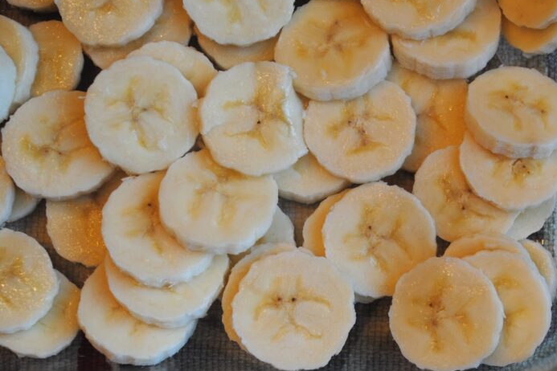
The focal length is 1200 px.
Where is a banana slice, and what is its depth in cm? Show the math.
Position in the image: (215, 205)
Opposite edges: (160, 190), (272, 219)
Size in pixels = sqrt((272 - 160)**2 + (219 - 190)**2) = 116 px
Real size ~ 2.9 cm
Depth = focal length * real size / size in pixels = 1200 * 2.9 / 116 = 30.0 cm
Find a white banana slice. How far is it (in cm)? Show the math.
Position in the image: (294, 311)
Opposite edges: (233, 299), (353, 322)
Size in pixels = sqrt((353 - 233)**2 + (322 - 299)**2) = 122 px
Real size ~ 3.0 cm
Depth = focal length * real size / size in pixels = 1200 * 3.0 / 122 = 29.5 cm
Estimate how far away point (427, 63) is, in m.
0.31
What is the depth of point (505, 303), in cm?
29.8
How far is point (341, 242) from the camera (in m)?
0.31
